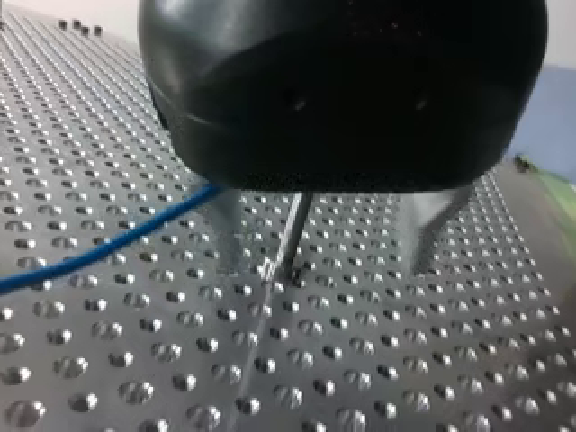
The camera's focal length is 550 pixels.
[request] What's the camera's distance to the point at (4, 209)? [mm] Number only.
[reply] 225
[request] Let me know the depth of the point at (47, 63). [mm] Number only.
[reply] 471
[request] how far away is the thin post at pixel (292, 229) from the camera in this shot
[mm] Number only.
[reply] 230
